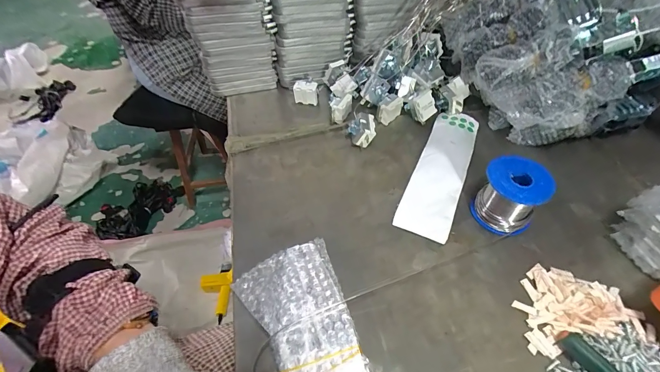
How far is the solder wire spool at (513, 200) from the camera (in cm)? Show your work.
Edge pixels: (531, 159), (496, 233)
Real size ≈ 8.9 cm
Size in pixels = √((531 - 496)² + (233 - 159)²) = 82 px
Focal length ≈ 310 px
Depth = focal length · real size / size in pixels = 310 · 8.9 / 82 = 33.6 cm
